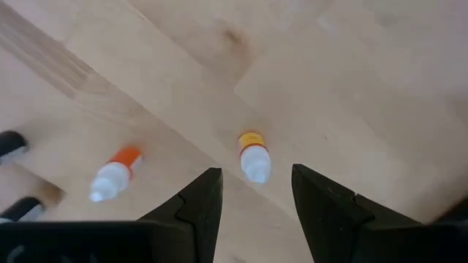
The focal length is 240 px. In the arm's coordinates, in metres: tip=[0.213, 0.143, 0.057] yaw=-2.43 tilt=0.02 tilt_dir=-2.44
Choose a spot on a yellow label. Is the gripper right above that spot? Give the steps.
Yellow label: at (251, 138)
Where the gripper would land: (247, 126)
Offset right in the image ≈ 0.003 m
Offset up in the image ≈ -0.006 m
Image right, in the arm's axes = (cos(yaw), sin(yaw)) = (cos(-2.43), sin(-2.43)) = (-0.757, -0.653)
Image up, in the arm's axes = (-sin(yaw), cos(yaw)) = (0.653, -0.757)
Move = offset right · image right + offset up · image up = 0.003 · (-0.757, -0.653) + (-0.006) · (0.653, -0.757) = (-0.006, 0.003) m
New position = tip + move = (0.213, 0.143) + (-0.006, 0.003) = (0.207, 0.146) m
Length of the move = √((-0.006)² + 0.003²) = 0.007 m
Lined up (within 0.02 m)? 0.007 < 0.02, so yes
